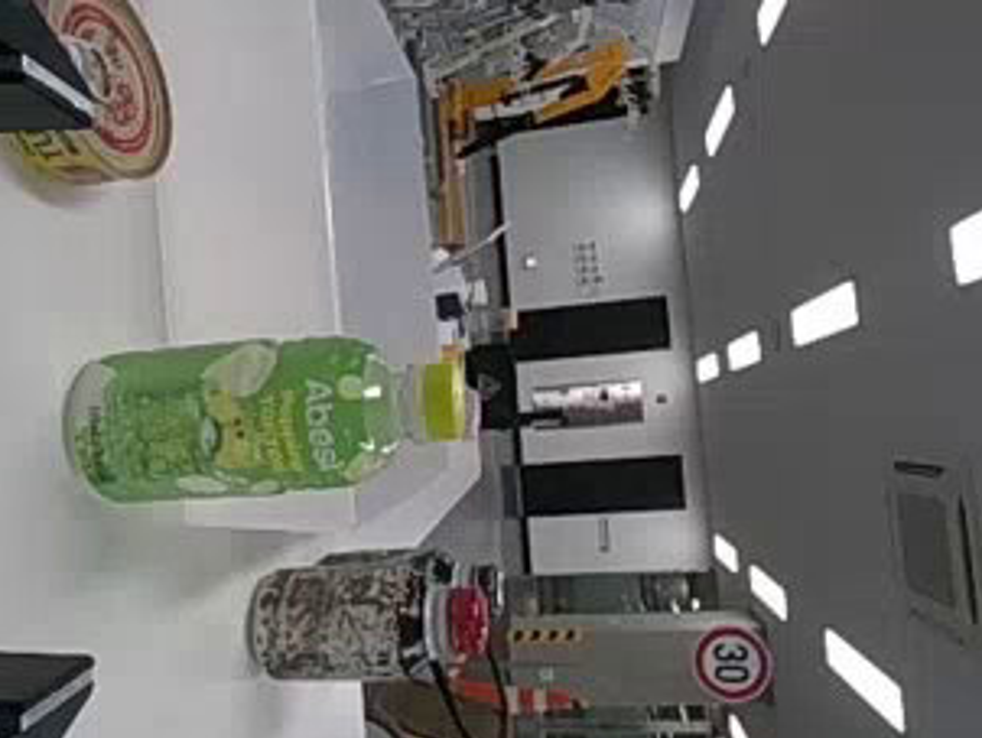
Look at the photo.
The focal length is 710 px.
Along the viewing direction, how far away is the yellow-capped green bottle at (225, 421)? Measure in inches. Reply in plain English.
Relative to the camera, the yellow-capped green bottle at (225, 421) sits at a depth of 10.5 inches.
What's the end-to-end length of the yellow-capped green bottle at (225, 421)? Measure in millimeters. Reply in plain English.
The maximum extent of the yellow-capped green bottle at (225, 421) is roughly 158 millimeters.
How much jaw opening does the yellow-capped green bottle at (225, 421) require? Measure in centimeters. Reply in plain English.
Side to side, the width of the yellow-capped green bottle at (225, 421) is about 5.9 centimeters.
